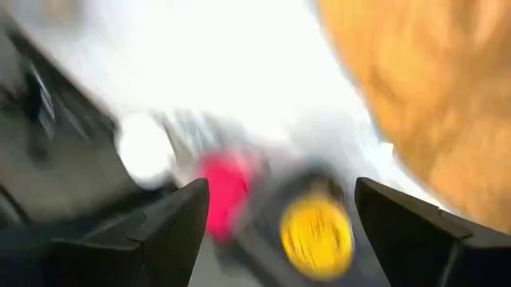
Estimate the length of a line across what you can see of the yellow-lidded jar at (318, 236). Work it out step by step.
Real size ~ 5.0 cm
Edges: (282, 242), (351, 232)
Apparent size = sqrt((351 - 282)**2 + (242 - 232)**2) = 70 px
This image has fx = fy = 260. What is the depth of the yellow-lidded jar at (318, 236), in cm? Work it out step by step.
Distance from the camera = focal length * real size / apparent size = 260 * 5.0 / 70 = 18.6 cm
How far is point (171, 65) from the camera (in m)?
0.32
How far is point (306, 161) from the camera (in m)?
0.29
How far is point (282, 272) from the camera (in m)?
0.31
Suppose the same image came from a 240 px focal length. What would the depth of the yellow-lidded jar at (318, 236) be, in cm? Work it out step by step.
Distance from the camera = focal length * real size / apparent size = 240 * 5.0 / 70 = 17.1 cm
